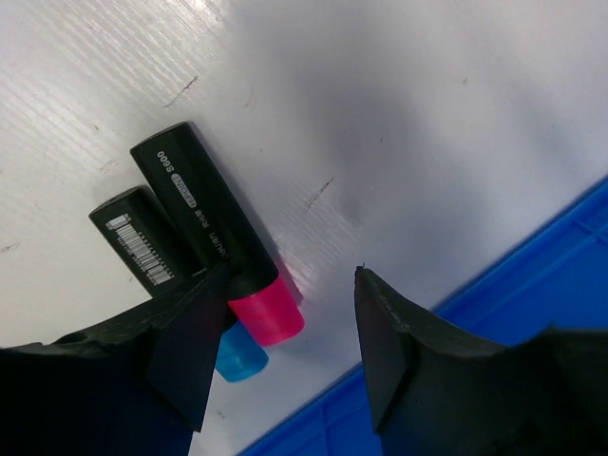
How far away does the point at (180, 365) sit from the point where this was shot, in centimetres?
approximately 9.6 centimetres
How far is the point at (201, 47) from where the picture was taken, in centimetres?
approximately 12.6 centimetres
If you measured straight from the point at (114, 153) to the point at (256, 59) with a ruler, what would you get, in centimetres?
approximately 6.4 centimetres
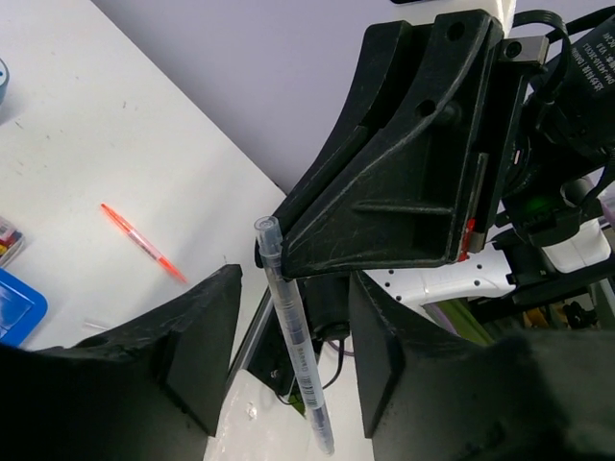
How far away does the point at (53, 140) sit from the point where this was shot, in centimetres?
approximately 44.6 centimetres
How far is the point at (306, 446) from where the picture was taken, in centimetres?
approximately 50.9 centimetres
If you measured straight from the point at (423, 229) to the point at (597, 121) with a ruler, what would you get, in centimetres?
approximately 11.4 centimetres
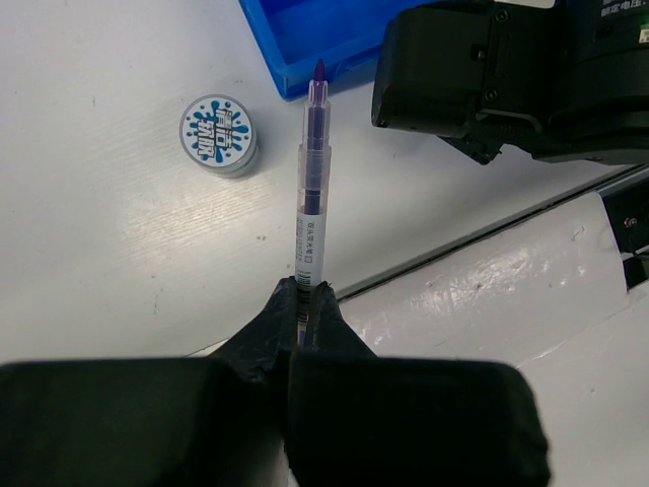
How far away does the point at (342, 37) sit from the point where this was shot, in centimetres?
approximately 40.8 centimetres
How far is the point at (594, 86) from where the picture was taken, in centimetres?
approximately 14.8 centimetres
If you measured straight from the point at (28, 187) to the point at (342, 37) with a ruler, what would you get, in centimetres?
approximately 34.8 centimetres
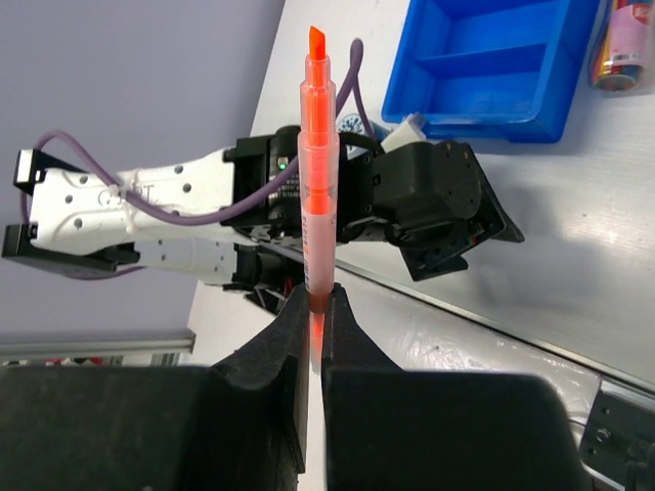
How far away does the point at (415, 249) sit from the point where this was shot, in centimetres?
approximately 37.6 centimetres
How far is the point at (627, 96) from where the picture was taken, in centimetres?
approximately 39.4 centimetres
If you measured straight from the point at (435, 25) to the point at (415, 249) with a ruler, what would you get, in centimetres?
approximately 33.6 centimetres
